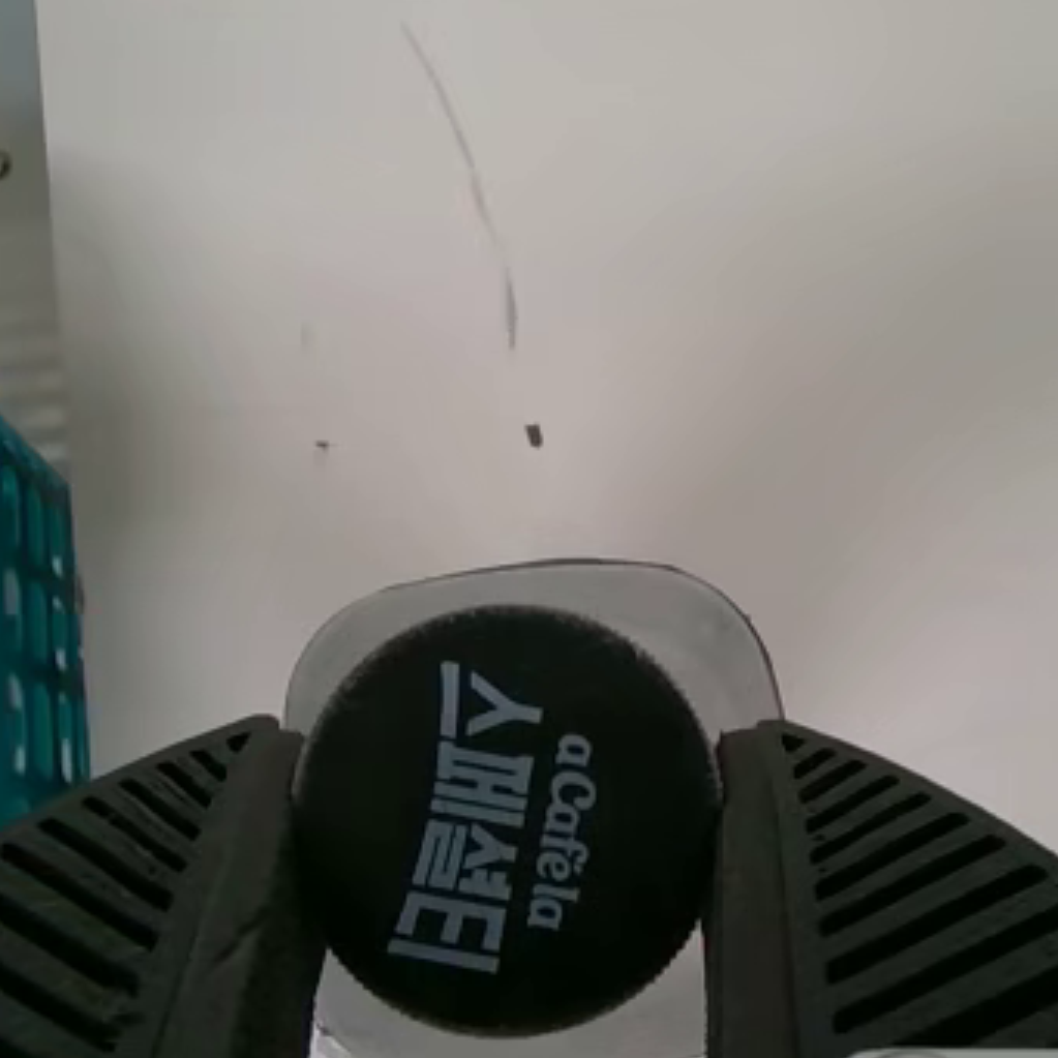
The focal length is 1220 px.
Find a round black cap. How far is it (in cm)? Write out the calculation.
Location: (507, 780)
Edge pixels: (505, 609), (505, 1034)
Apparent size = 1034 − 609 = 425 px
True size ≈ 3.8 cm
Depth = focal length × true size / apparent size = 1220 × 3.8 / 425 = 10.9 cm
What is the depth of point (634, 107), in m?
0.341
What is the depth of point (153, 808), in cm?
10.9
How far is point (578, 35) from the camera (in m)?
0.345
